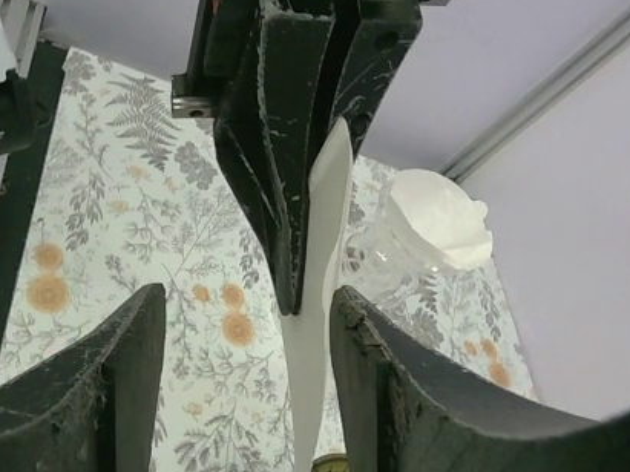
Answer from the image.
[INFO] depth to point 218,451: 56.0 centimeters.
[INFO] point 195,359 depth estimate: 59.7 centimeters.
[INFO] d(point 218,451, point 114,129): 38.7 centimeters.
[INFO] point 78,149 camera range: 65.2 centimeters.
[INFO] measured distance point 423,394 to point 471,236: 50.9 centimeters.
